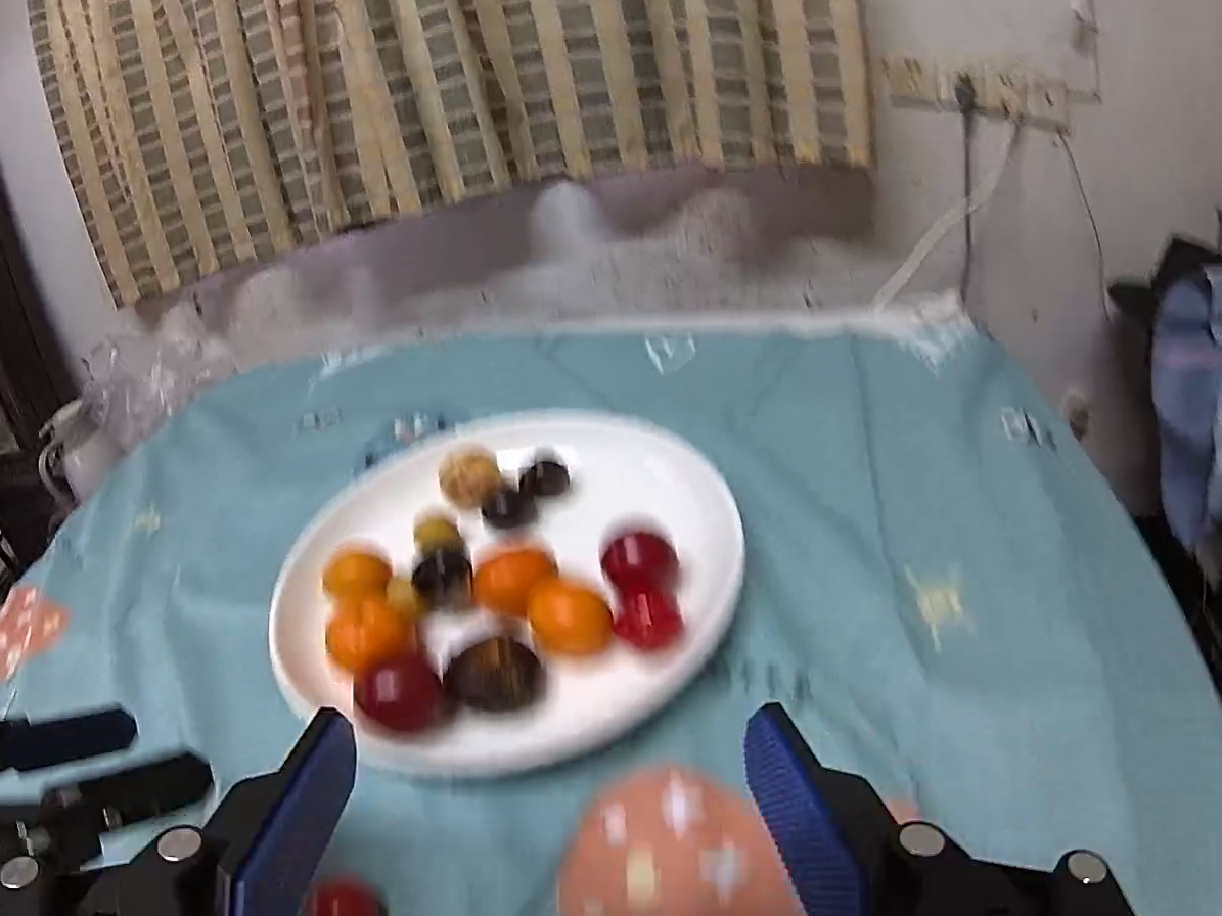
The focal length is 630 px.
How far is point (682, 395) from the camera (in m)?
0.455
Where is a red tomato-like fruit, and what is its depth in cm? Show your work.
Location: (633, 559)
Edges: (600, 563), (675, 556)
Apparent size = √((675 - 600)² + (563 - 556)²) = 75 px
True size ≈ 3.6 cm
Distance = focal length × true size / apparent size = 630 × 3.6 / 75 = 30.2 cm
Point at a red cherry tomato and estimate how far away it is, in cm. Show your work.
Location: (650, 619)
Edges: (620, 610), (682, 629)
Apparent size = √((682 - 620)² + (629 - 610)²) = 65 px
True size ≈ 2.9 cm
Distance = focal length × true size / apparent size = 630 × 2.9 / 65 = 28.1 cm
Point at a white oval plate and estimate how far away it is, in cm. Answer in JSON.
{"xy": [633, 471], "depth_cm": 37.3}
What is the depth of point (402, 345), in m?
0.635
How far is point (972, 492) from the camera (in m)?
0.309
